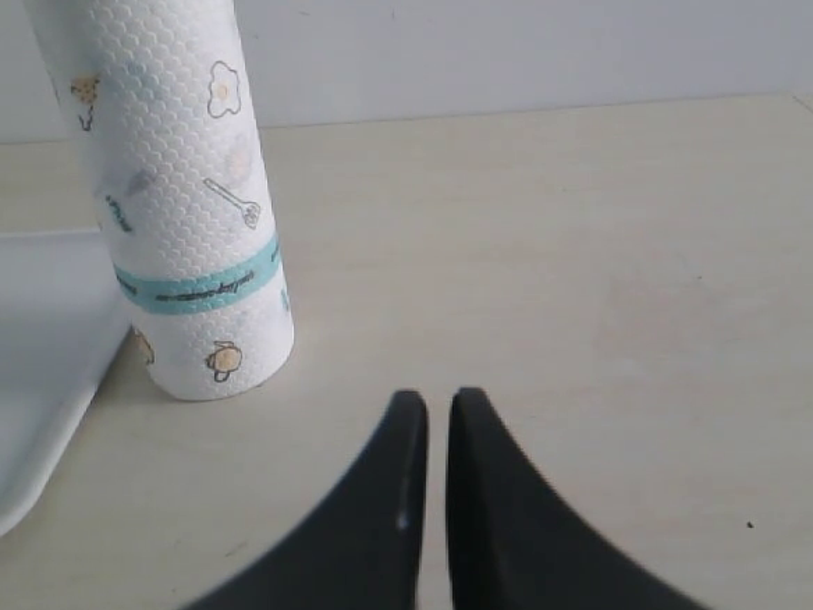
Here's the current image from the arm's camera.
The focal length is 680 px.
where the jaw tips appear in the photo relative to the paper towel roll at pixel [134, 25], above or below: Below.
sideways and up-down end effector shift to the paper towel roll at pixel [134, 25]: 11.8 centimeters to the left; 6.1 centimeters up.
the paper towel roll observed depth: 27.0 centimeters.
